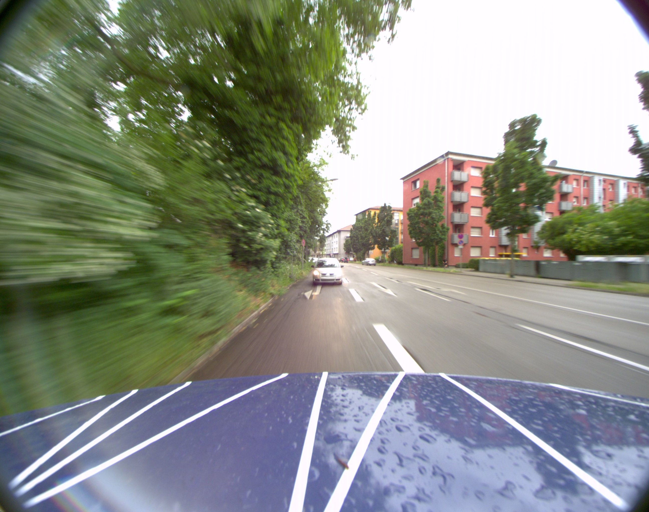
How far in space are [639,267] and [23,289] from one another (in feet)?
79.3

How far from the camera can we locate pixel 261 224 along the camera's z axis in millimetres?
7847

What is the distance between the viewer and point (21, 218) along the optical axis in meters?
1.63

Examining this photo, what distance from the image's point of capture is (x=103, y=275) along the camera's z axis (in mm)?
2010

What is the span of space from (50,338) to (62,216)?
46.0 inches

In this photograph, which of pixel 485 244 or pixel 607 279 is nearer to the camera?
pixel 607 279

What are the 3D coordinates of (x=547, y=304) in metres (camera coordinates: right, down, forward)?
(7.89, 1.64, 8.12)

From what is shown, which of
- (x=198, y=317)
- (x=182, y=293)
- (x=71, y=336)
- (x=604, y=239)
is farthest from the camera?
(x=604, y=239)

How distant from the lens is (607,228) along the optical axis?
18.8m

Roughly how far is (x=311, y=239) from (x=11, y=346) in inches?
1406

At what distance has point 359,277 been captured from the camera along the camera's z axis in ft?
63.7

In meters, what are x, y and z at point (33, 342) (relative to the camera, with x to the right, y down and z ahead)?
(-2.65, 0.76, 2.07)

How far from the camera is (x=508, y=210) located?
1549 cm

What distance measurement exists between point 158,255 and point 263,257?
4.97 metres

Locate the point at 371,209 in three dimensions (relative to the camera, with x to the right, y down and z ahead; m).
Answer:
(12.77, -13.86, 63.87)

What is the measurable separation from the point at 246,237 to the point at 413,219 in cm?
2470

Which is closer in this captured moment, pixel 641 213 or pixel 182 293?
pixel 182 293

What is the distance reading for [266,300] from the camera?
7.61 metres

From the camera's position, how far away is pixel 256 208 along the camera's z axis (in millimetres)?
8067

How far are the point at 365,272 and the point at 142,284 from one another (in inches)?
906

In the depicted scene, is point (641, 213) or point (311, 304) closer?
point (311, 304)

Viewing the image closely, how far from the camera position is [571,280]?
48.2ft

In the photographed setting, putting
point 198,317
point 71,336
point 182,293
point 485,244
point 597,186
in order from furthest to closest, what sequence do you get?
1. point 597,186
2. point 485,244
3. point 182,293
4. point 198,317
5. point 71,336
